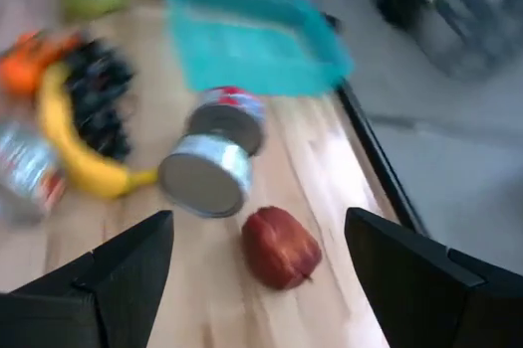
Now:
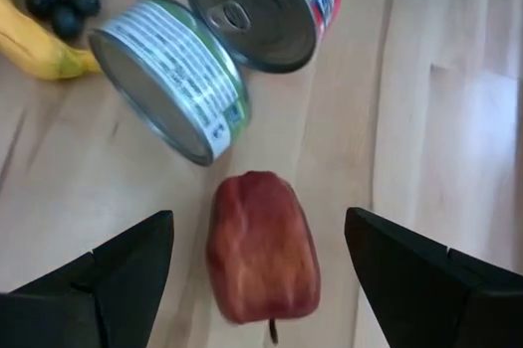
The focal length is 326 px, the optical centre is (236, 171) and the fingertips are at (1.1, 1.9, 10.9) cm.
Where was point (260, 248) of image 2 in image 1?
[286, 237]
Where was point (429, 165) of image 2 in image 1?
[331, 190]
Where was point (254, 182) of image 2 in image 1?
[266, 211]
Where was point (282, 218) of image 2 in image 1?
[287, 222]
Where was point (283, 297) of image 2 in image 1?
[308, 255]
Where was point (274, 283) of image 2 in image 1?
[301, 250]
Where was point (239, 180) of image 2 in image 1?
[258, 213]
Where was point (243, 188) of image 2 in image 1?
[262, 215]
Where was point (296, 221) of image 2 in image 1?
[294, 221]
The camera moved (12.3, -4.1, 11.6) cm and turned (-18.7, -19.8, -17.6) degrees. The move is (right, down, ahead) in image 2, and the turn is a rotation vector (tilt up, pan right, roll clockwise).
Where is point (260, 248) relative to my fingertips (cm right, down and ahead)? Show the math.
Match in image 1: (286, 237)
Lens distortion: small
With the camera's turn undone = (286, 237) rotated by (18.7, 19.8, 17.6) degrees = (401, 163)
Disparity in x = 401 − 260 = 141 px
Pixels from centre = 401 − 236 = 165 px
Depth = (focal length × move right − pixels from centre × move ahead) ÷ disparity = (326 × 12.3 − 165 × 11.6) ÷ 141 = (4009.8 − 1914) ÷ 141 = 2095.8 ÷ 141 = 14.9 cm
Right of the camera = (x − centre x) × depth ÷ focal length = (260 − 236) × 14.9 ÷ 326 = 1.1 cm
Down from the camera = (y − centre y) × depth ÷ focal length = (248 − 171) × 14.9 ÷ 326 = 3.5 cm
From the fingertips = (right, down, depth) − fingertips = (1.1, 3.5, 14.9) − (1.1, 1.9, 10.9) = (0.0, 1.6, 4.0) cm
If I closed now, would that point be between the fingertips? no
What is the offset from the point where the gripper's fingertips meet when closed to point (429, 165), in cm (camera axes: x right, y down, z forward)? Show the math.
Match in image 1: (331, 190)
Lens distortion: small
With the camera's turn undone = (331, 190) rotated by (18.7, 19.8, 17.6) degrees = (481, 130)
Disparity in x = 481 − 429 = 52 px
Pixels from centre = 481 − 236 = 245 px
Depth = (focal length × move right − pixels from centre × move ahead) ÷ disparity = (326 × 12.3 − 245 × 11.6) ÷ 52 = (4009.8 − 2842) ÷ 52 = 1167.8 ÷ 52 = 22.5 cm
Right of the camera ≈ 13.5 cm
Down from the camera ≈ -0.4 cm
From the fingertips = (right, down, depth) − fingertips = (13.5, -0.4, 22.5) − (1.1, 1.9, 10.9) = (12.4, -2.3, 11.6) cm
If I closed now, would that point be between the fingertips? no
